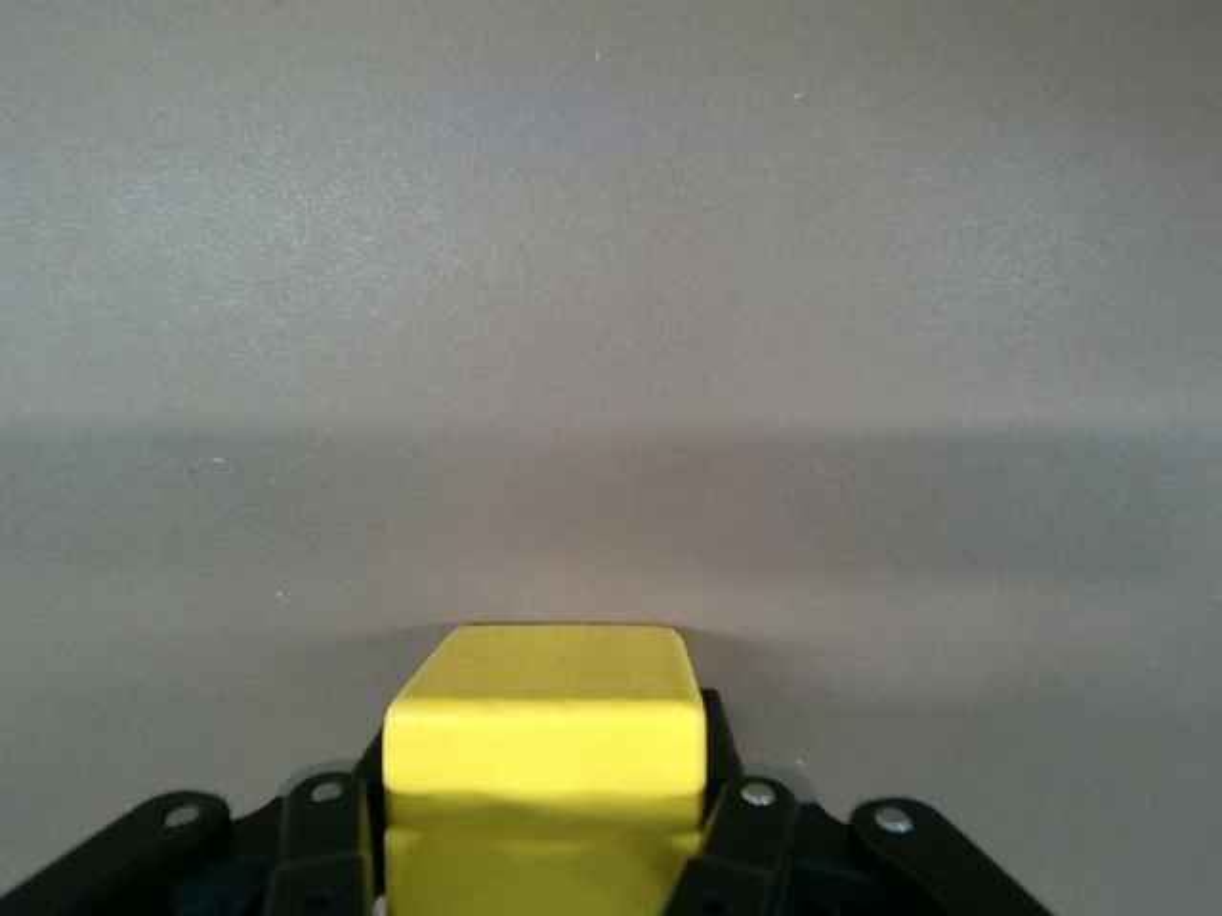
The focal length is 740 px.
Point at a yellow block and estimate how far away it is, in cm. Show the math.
Pixel: (545, 745)
Edges: (384, 770), (705, 770)
Size in the image = 705 − 384 = 321 px
Physical size ≈ 4.8 cm
Depth = focal length × physical size ÷ size in the image = 740 × 4.8 ÷ 321 = 11.1 cm
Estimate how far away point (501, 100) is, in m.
0.145
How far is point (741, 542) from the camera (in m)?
0.156
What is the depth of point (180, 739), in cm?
16.9
